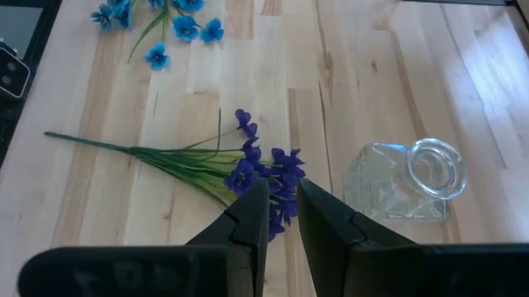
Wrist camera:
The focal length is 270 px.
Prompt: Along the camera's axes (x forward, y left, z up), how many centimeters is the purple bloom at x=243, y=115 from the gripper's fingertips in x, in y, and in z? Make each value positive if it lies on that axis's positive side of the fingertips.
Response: 21.6, 3.4, 5.6

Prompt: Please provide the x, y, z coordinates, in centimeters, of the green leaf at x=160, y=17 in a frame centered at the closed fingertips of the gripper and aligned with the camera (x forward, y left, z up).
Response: 26.2, 15.4, 19.9

